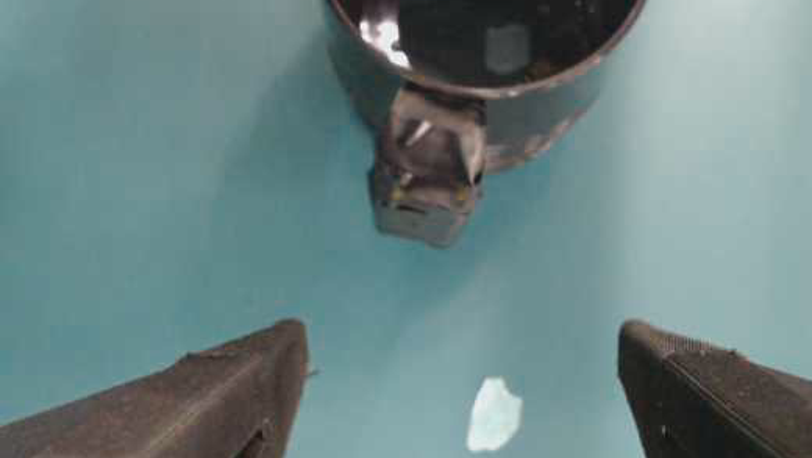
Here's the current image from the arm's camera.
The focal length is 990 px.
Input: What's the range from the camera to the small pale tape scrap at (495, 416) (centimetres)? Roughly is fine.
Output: Estimated at 24 centimetres.
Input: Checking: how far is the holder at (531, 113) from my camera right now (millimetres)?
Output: 200 millimetres from the camera.
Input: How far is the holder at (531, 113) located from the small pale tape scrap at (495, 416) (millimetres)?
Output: Around 80 millimetres.
